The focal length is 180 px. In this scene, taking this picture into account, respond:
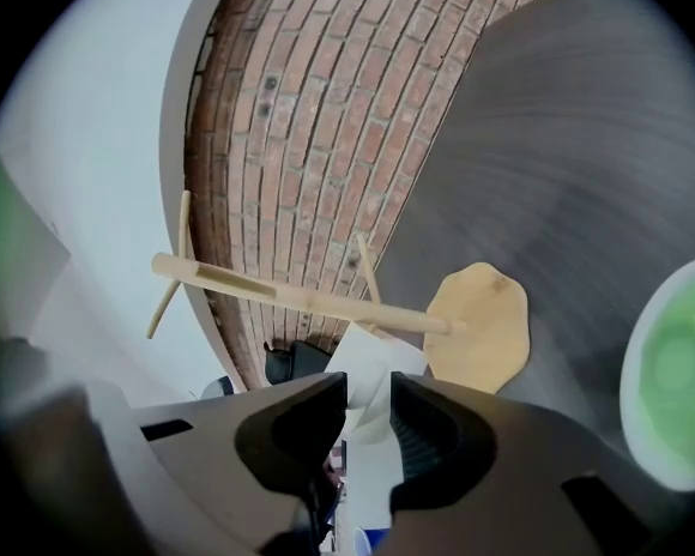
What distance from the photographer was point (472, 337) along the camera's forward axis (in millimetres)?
169

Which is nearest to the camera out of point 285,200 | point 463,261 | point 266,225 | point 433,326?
point 433,326

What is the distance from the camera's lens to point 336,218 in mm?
538

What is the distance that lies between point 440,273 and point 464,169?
191 millimetres

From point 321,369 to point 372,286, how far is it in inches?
32.39

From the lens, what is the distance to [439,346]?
22.0 centimetres

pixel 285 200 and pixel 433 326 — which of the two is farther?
pixel 285 200

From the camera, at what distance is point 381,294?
524mm

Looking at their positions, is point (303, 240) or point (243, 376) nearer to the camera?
point (303, 240)

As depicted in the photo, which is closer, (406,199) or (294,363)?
(406,199)

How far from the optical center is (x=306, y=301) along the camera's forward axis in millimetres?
153

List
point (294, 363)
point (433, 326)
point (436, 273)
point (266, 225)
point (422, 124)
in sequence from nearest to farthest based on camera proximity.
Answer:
1. point (433, 326)
2. point (436, 273)
3. point (422, 124)
4. point (266, 225)
5. point (294, 363)

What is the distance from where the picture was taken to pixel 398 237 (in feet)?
1.629

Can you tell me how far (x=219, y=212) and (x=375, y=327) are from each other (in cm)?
64.3

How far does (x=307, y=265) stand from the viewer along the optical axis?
647 mm

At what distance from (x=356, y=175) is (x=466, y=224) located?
1.115 ft

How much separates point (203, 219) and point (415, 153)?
710 mm

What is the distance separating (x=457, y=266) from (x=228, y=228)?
677 mm

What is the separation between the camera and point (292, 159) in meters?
0.440

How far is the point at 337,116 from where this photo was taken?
371 mm

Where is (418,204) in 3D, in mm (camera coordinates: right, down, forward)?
(171, -182, 406)

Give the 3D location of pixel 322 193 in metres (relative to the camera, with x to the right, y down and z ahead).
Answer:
(-0.073, -0.241, 0.494)

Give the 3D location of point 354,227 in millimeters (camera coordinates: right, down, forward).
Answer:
(19, -158, 552)
